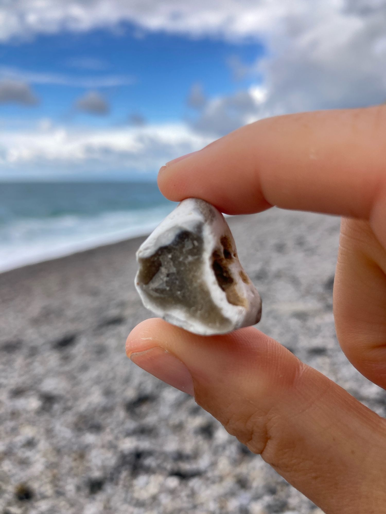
the small stone at pixel x=196, y=272 - width: 2.5cm
